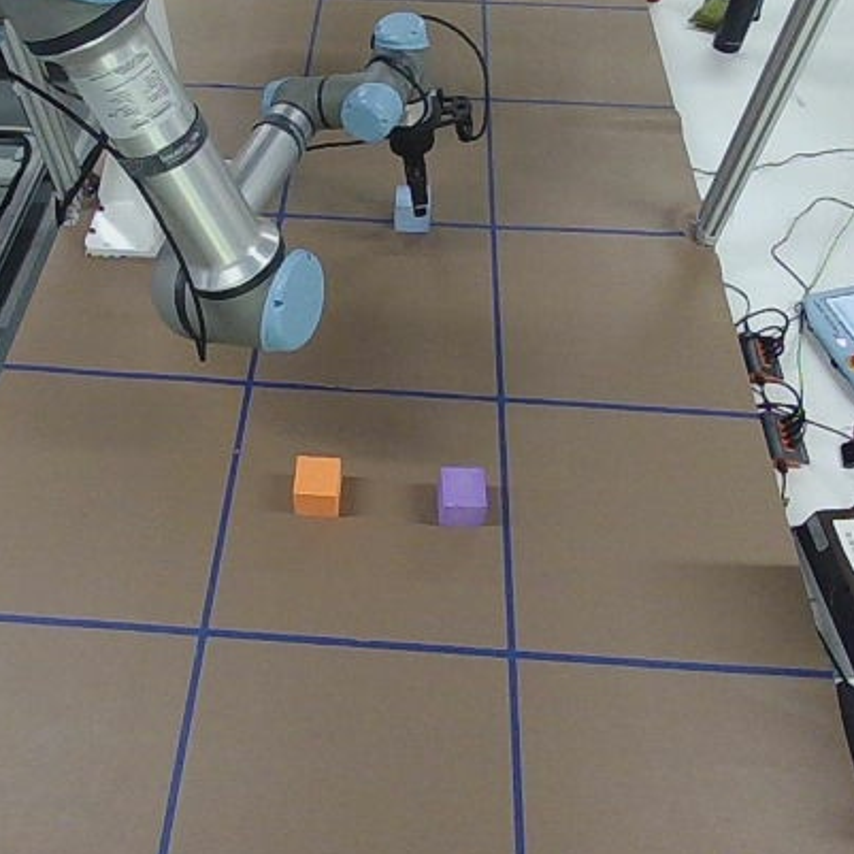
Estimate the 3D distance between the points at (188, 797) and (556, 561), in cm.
55.2
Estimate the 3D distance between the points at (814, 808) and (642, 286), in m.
0.820
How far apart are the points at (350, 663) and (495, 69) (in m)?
1.372
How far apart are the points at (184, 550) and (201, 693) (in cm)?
19.7
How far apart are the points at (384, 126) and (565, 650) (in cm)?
73.9
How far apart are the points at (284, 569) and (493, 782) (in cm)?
36.9
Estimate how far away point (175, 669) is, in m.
0.991
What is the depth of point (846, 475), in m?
1.269
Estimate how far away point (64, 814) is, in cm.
89.7
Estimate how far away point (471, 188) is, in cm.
152.1
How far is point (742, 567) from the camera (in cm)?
106.8
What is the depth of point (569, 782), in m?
0.915
